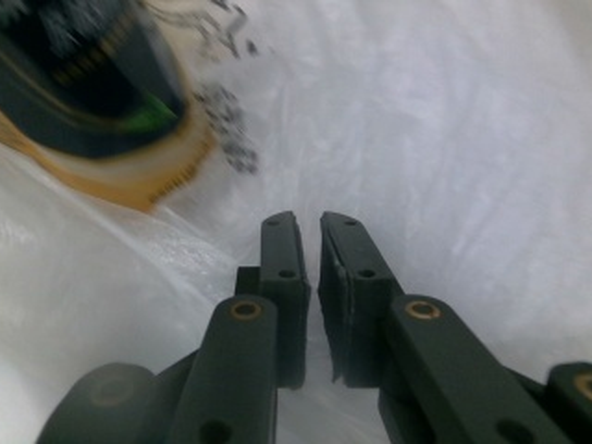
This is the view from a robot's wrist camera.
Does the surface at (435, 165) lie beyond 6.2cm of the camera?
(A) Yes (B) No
A
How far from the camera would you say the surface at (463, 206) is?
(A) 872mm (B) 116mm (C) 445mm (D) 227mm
B
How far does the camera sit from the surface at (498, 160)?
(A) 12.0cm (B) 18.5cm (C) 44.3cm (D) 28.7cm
A
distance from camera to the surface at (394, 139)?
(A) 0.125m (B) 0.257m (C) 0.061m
A
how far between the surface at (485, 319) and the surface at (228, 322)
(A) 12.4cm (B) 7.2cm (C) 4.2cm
B
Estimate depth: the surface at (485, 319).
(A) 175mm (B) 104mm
B
